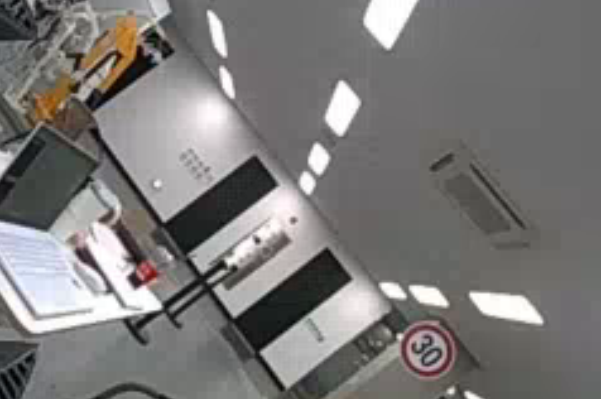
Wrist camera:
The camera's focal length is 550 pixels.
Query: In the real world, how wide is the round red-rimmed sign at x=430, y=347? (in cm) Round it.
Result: 48
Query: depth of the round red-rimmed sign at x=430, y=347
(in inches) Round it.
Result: 180
